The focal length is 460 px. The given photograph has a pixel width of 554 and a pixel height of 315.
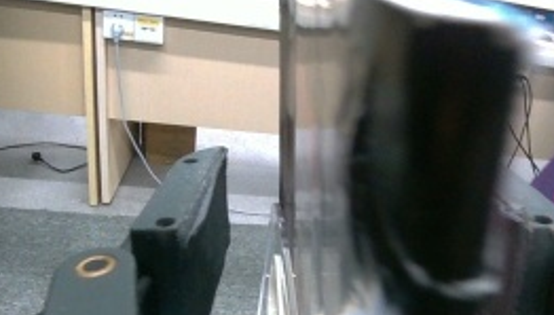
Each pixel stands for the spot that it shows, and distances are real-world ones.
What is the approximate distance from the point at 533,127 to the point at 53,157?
5.992 ft

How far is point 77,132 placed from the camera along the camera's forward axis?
2.10m

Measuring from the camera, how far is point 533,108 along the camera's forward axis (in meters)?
1.54

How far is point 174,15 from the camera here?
1330mm

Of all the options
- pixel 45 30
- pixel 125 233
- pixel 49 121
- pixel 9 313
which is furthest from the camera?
pixel 49 121

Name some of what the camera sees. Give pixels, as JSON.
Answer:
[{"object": "glossy magazine", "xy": [379, 106]}]

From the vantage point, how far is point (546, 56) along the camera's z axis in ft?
4.73

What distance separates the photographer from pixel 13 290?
1.24 metres

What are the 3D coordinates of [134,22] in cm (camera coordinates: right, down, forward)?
(-41.2, -39.3, 134.0)

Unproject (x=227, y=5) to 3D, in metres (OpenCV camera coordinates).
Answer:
(-0.144, -0.446, 1.339)

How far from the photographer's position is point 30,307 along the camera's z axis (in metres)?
1.19

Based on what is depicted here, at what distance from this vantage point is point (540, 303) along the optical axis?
0.08 m

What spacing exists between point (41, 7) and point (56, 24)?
0.06 metres

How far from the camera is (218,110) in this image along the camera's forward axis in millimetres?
1494

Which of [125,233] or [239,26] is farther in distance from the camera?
[125,233]

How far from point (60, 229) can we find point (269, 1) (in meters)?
0.98

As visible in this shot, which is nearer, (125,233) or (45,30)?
(45,30)

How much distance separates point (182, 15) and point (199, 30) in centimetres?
6.4
